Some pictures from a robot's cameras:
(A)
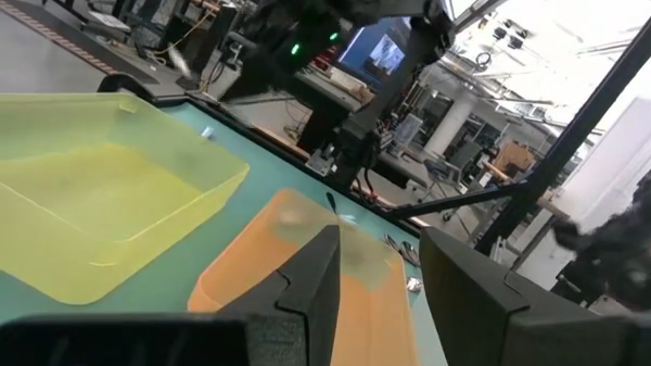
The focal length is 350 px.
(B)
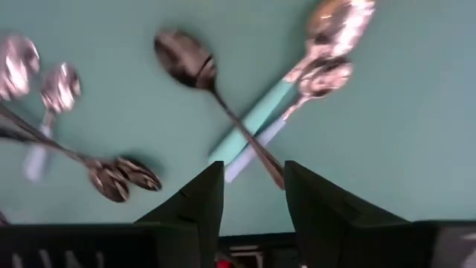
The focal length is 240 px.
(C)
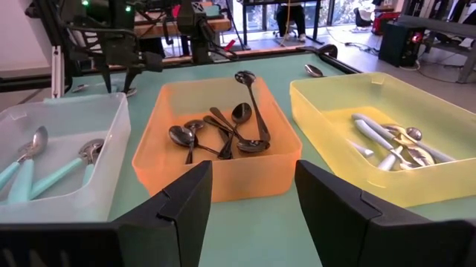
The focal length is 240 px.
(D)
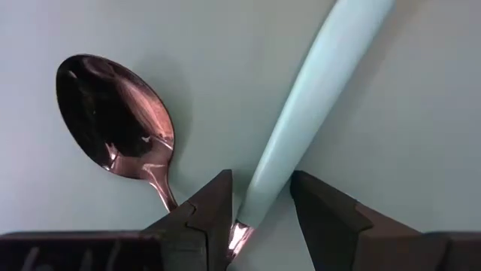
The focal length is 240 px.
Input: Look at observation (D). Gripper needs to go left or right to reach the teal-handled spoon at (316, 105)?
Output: right
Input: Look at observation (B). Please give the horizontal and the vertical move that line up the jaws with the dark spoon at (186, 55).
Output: 5.5cm left; 4.7cm up
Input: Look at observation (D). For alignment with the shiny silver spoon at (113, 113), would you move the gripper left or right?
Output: left
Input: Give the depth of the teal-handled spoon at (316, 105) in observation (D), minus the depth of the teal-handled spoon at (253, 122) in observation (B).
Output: -15.1cm
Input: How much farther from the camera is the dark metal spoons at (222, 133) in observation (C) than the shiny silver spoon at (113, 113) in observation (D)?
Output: 32.6cm
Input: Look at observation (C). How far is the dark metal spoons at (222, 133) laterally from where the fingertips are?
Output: 3.7cm left
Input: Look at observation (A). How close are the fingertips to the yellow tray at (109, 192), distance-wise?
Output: about 39.0cm
